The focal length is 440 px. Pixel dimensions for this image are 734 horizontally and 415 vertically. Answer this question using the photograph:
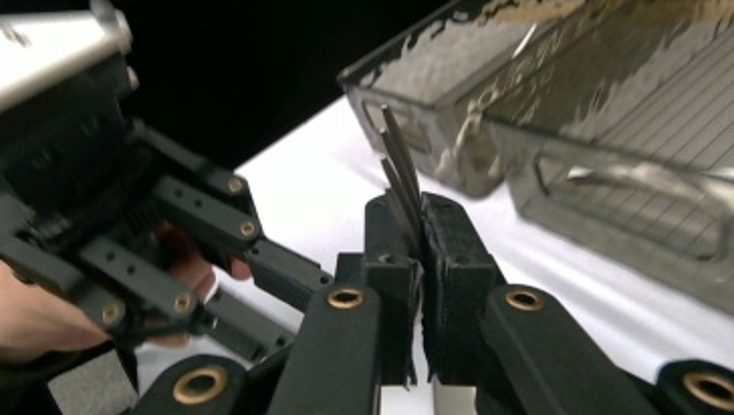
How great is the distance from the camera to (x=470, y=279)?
0.077 m

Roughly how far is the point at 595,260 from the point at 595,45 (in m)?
0.132

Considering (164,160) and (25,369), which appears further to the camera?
(25,369)

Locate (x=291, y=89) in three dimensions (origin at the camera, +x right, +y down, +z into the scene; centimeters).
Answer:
(-19.0, -29.7, 109.3)

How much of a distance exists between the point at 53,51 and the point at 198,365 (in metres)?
0.139

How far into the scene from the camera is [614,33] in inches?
10.55

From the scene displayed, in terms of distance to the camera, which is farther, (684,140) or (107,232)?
(684,140)

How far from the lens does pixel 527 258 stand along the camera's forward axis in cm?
24.8

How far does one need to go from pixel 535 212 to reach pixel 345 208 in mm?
159

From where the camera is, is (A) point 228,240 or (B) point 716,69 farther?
(B) point 716,69

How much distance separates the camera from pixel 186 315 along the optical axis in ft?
0.473

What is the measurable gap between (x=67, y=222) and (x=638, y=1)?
0.336m

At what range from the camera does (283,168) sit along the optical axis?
1.547ft

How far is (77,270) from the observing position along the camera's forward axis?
0.505 ft

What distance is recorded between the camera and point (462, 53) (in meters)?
0.432

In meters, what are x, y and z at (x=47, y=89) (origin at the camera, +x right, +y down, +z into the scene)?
(-0.110, -0.040, 0.147)

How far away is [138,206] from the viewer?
0.176 metres
